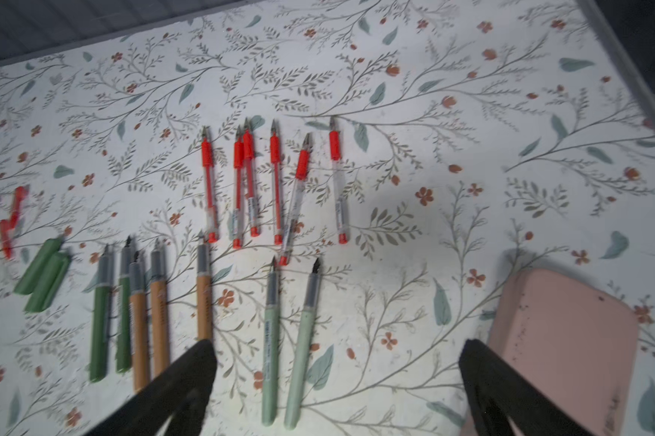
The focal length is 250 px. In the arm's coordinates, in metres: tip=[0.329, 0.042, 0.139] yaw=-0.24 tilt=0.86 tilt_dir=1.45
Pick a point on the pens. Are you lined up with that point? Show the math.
Pens: pixel (157, 313)
Where the gripper would land if lowered vertically: (363, 337)
Offset right in the image ≈ -0.191 m
Offset up in the image ≈ 0.015 m
Image right, in the arm's axes = (cos(yaw), sin(yaw)) = (cos(-0.24), sin(-0.24)) = (0.971, -0.238)
Image up, in the arm's axes = (-sin(yaw), cos(yaw)) = (0.238, 0.971)
Move = offset right × image right + offset up × image up = -0.191 × (0.971, -0.238) + 0.015 × (0.238, 0.971) = (-0.182, 0.060) m
New position = tip + move = (0.329, 0.042) + (-0.182, 0.060) = (0.147, 0.102) m
Length of the move = √((-0.182)² + 0.060²) = 0.192 m
Lined up (within 0.02 m)? 0.192 ≥ 0.02, so no
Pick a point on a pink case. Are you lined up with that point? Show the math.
Pink case: pixel (562, 340)
Where the gripper would land if lowered vertically: (363, 337)
Offset right in the image ≈ 0.133 m
Offset up in the image ≈ 0.002 m
Image right, in the arm's axes = (cos(yaw), sin(yaw)) = (cos(-0.24), sin(-0.24)) = (0.971, -0.238)
Image up, in the arm's axes = (-sin(yaw), cos(yaw)) = (0.238, 0.971)
Move = offset right × image right + offset up × image up = 0.133 × (0.971, -0.238) + 0.002 × (0.238, 0.971) = (0.130, -0.030) m
New position = tip + move = (0.329, 0.042) + (0.130, -0.030) = (0.459, 0.012) m
Length of the move = √(0.130² + (-0.030)²) = 0.133 m
Lined up (within 0.02 m)? 0.133 ≥ 0.02, so no
